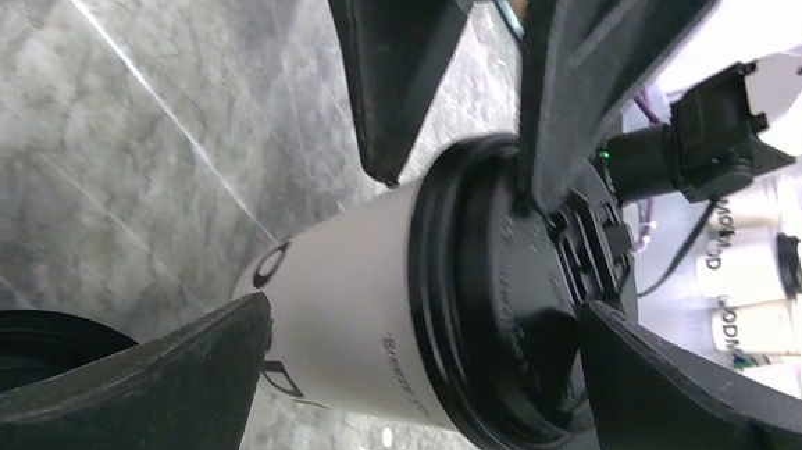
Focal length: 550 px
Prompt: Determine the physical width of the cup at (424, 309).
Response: 0.071 metres

